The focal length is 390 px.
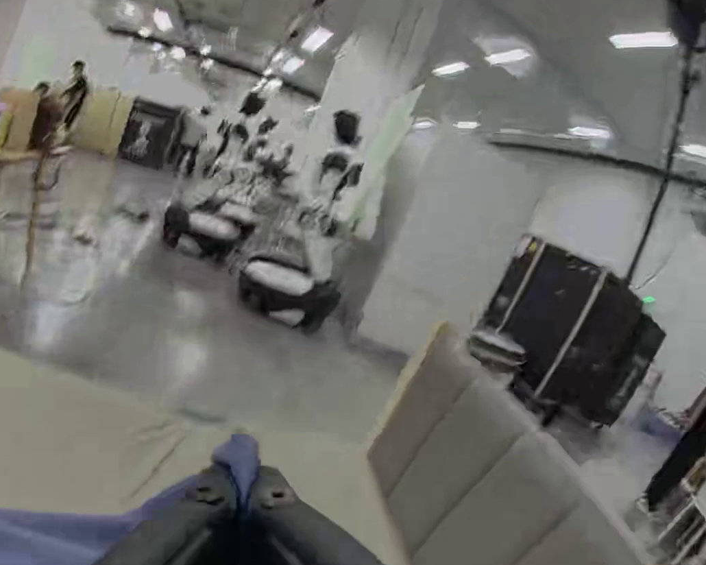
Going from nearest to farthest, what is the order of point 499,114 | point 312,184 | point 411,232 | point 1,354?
point 1,354
point 312,184
point 411,232
point 499,114

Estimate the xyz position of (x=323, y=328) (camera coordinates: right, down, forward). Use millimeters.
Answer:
(-228, 354, 3030)

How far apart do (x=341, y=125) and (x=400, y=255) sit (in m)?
1.012

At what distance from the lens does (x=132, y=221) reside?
11.120 ft

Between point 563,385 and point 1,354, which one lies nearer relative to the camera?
point 1,354

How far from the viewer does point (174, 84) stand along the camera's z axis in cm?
582.7

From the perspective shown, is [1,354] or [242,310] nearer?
[1,354]

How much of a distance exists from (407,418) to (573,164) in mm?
7484

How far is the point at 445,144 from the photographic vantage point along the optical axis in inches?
106.33

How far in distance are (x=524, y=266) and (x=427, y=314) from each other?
185.6 centimetres

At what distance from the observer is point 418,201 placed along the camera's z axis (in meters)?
2.779

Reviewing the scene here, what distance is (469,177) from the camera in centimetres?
278.7

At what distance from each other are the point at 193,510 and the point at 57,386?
0.781 meters

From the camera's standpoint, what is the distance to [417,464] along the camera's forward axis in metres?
0.759

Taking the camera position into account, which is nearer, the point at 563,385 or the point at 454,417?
the point at 454,417

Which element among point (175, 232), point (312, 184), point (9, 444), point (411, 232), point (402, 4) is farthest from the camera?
point (402, 4)

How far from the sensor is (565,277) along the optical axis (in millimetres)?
3648

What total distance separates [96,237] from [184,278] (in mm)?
852

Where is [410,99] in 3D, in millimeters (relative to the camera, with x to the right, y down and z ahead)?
(572, -1586, 3218)

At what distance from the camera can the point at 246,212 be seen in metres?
3.554

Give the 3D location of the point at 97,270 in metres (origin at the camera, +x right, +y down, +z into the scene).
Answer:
(-1.629, -0.094, 2.137)

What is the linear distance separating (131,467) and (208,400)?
1.079 m

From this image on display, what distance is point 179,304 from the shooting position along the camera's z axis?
2.271 m
